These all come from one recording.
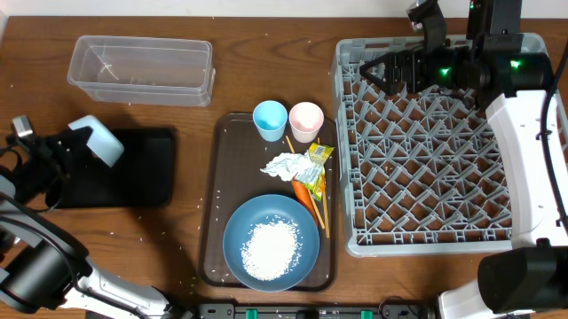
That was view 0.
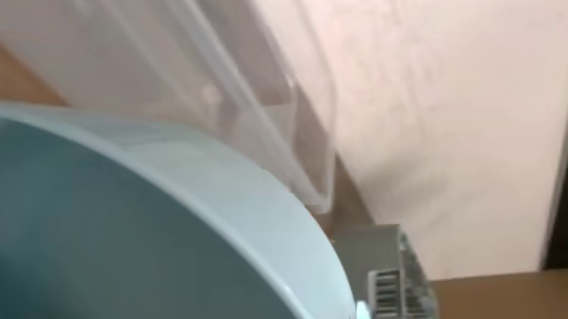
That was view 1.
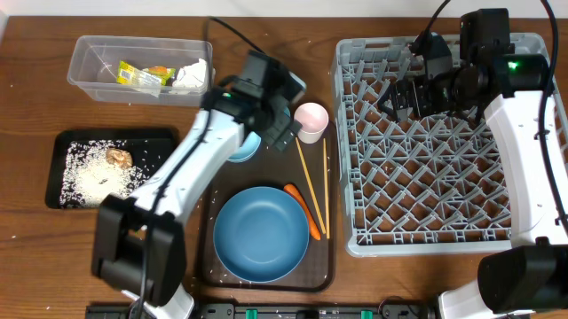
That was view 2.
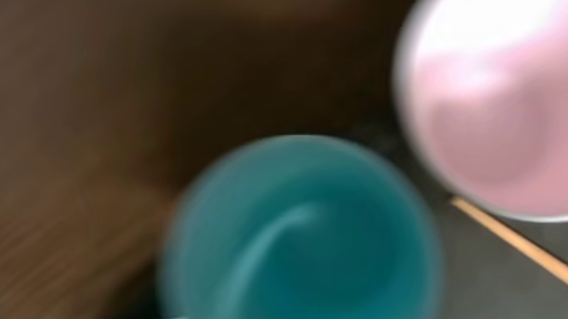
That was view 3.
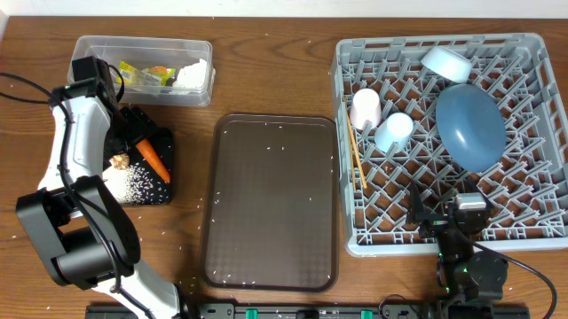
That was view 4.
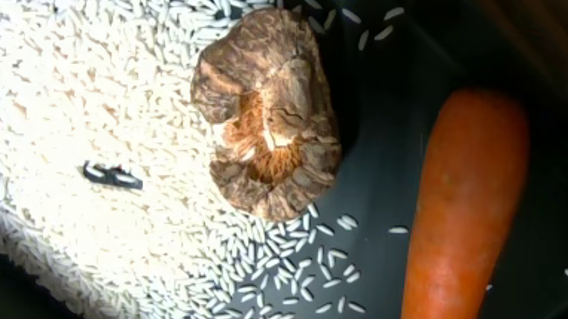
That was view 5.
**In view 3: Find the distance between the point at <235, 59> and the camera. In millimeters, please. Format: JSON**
{"answer_mm": 233}

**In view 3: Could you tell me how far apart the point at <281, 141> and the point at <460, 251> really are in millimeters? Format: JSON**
{"answer_mm": 108}

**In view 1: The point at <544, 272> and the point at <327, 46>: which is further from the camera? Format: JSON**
{"answer": "point at <544, 272>"}

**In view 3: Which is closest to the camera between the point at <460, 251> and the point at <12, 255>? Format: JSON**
{"answer": "point at <460, 251>"}

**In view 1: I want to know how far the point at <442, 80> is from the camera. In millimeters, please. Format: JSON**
{"answer_mm": 626}

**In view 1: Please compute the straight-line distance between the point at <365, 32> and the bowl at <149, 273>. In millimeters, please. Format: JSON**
{"answer_mm": 492}

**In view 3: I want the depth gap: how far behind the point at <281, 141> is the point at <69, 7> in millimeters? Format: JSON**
{"answer_mm": 120}

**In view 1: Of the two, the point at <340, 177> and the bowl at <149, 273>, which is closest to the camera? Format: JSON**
{"answer": "bowl at <149, 273>"}

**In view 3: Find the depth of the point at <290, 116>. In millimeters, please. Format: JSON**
{"answer_mm": 224}

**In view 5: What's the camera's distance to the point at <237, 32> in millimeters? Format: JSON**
{"answer_mm": 145}

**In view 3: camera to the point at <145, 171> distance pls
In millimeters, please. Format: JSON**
{"answer_mm": 240}

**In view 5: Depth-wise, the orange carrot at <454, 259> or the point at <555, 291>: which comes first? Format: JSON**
{"answer": "orange carrot at <454, 259>"}

